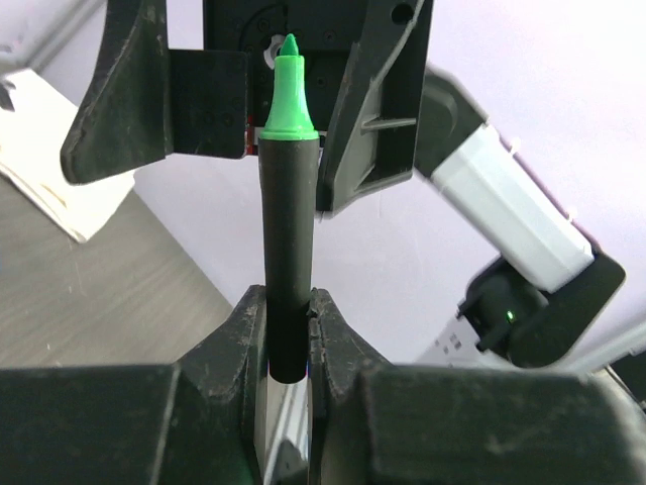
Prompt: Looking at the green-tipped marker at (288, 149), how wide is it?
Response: I'd estimate 0.5 inches.

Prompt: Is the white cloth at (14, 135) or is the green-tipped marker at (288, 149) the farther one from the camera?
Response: It's the white cloth.

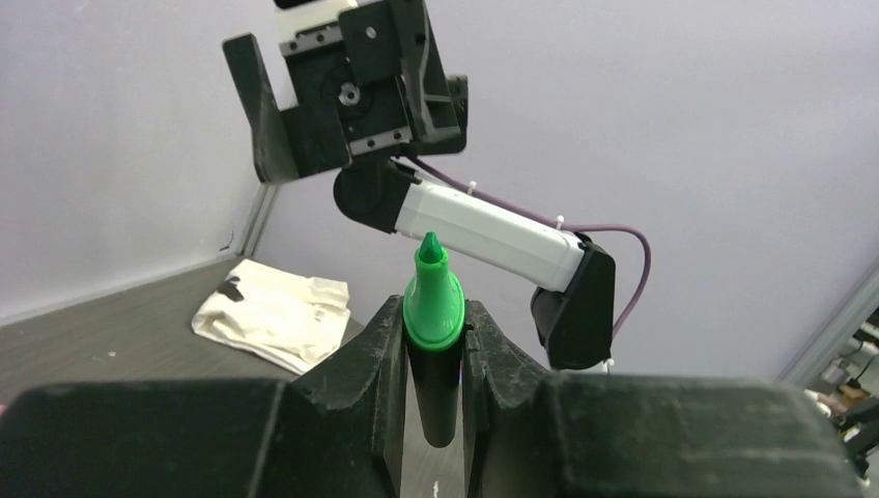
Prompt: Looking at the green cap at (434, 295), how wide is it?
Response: I'd estimate 0.6 inches.

